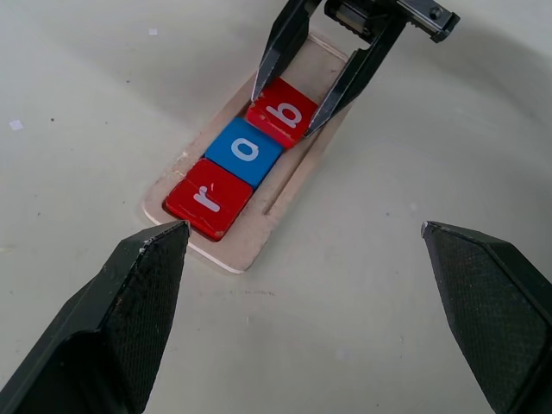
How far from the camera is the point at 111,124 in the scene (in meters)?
0.174

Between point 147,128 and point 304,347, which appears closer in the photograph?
point 304,347

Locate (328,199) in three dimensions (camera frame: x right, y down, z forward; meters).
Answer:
(0.028, -0.004, 0.185)

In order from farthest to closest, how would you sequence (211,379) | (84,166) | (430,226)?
(84,166), (211,379), (430,226)

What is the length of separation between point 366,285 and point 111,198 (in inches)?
5.14

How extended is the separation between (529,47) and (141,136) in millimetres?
310

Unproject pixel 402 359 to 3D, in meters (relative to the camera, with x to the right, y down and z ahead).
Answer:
(0.059, 0.071, 0.158)

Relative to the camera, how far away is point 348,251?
176 mm

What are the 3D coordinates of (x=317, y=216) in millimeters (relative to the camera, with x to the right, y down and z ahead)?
(22, 5, 180)

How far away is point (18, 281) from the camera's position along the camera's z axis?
13.7cm

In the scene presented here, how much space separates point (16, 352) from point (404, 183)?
0.202 metres

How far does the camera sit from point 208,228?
0.153 m

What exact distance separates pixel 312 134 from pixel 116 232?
11.6 cm

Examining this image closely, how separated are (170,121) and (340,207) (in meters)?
0.103

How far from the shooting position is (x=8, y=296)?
0.134 meters

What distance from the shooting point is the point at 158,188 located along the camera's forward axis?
0.526ft

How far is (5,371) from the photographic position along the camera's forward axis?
12.3 centimetres

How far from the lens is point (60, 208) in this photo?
152 millimetres

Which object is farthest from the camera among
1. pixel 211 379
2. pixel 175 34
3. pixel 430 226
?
pixel 175 34

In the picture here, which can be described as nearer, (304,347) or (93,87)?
(304,347)

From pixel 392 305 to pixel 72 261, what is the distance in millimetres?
150

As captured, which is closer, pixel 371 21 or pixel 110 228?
pixel 110 228

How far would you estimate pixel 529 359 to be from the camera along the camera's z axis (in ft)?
0.197
